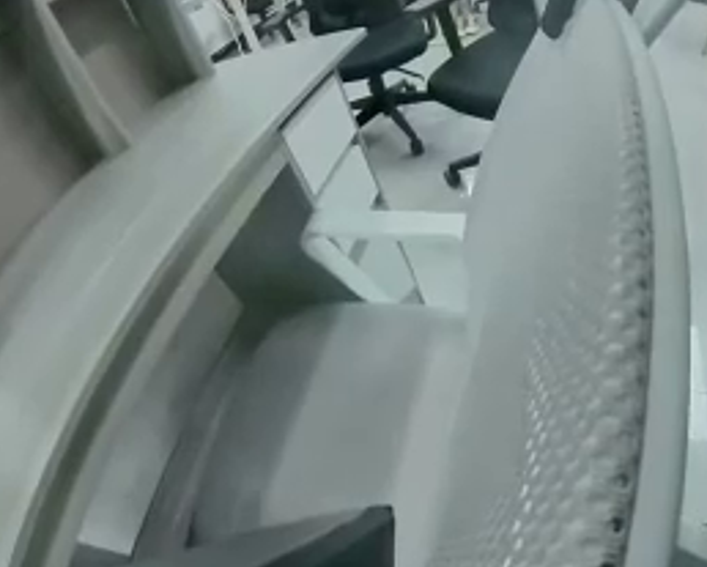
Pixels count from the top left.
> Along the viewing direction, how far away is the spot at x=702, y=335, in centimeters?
78.8 cm
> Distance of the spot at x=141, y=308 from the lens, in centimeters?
39.0 cm
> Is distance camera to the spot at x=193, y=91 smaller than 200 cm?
Yes
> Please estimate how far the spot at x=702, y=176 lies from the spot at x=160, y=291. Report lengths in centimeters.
161.4 cm
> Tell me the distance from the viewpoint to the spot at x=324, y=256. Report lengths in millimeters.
786 mm
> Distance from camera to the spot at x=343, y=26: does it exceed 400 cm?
No
